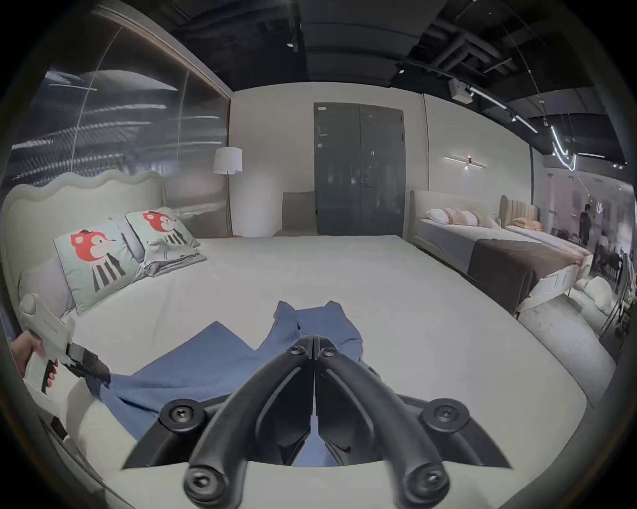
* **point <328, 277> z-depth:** 0.67 m
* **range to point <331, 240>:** 1.22 m
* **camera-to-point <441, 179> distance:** 2.59 m
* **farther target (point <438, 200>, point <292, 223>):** Point <438, 200>
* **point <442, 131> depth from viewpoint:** 2.32 m
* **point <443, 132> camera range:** 2.33 m
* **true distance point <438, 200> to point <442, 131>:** 1.32 m
